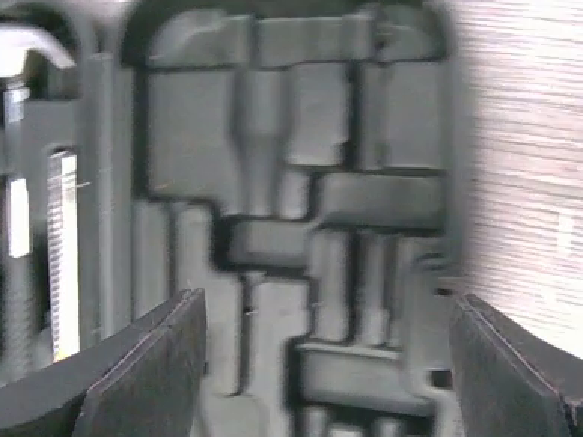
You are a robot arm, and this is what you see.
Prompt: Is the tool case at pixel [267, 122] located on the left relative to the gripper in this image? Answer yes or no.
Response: yes

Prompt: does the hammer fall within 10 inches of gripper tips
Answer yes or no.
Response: yes

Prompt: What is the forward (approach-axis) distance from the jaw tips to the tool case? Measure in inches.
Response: 4.4 inches

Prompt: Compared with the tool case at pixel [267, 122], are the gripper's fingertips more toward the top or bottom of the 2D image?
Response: bottom

